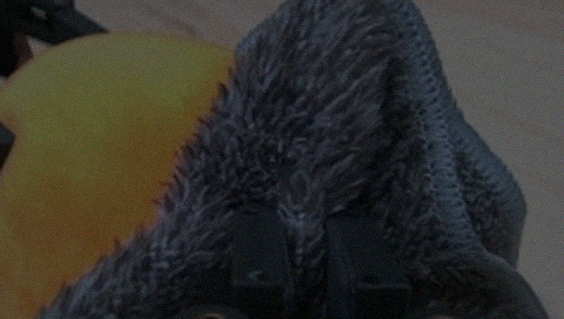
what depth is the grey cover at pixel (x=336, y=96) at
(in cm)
8.9 centimeters
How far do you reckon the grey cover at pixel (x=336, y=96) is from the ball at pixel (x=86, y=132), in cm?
7.9 centimeters
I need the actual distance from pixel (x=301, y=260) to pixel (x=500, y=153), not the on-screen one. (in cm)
20.2 centimeters
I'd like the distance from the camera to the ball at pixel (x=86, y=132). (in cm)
13.8 centimeters
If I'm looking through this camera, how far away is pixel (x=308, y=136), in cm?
8.9 centimeters
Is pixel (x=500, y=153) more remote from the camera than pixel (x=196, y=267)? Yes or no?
yes
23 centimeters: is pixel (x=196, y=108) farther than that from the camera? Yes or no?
no
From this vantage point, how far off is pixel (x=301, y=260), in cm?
8.6 centimeters
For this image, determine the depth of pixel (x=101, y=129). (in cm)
13.8 centimeters
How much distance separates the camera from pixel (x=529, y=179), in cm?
24.4 centimeters
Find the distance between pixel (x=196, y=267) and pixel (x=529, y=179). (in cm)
20.4 centimeters
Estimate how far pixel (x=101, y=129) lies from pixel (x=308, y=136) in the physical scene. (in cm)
7.3 centimeters
